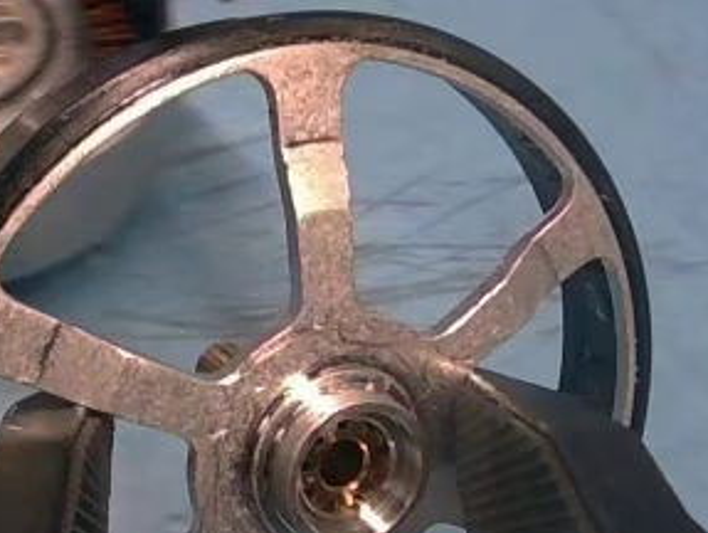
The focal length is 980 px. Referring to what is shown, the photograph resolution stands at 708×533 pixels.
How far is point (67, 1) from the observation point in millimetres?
194

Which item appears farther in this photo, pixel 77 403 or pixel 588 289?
pixel 588 289

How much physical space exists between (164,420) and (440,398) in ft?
0.092

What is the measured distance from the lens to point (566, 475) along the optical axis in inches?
3.05

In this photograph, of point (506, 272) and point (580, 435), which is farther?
point (506, 272)

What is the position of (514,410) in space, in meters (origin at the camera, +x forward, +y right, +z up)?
(0.085, 0.013, -0.012)

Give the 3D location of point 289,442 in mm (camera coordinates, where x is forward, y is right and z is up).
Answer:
(91, -6, -17)

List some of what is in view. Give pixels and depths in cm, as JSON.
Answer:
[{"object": "spoked rotor", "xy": [292, 418], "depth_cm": 9.2}]

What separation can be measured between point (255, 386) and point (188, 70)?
30 mm

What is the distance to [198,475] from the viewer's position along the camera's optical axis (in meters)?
0.091

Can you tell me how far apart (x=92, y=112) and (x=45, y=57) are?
0.112 metres

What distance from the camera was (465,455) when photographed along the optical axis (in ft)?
0.303

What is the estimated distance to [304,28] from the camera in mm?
91

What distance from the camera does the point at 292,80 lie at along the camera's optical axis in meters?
0.091

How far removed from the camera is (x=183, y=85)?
8.7 centimetres

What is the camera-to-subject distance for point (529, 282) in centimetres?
10.5
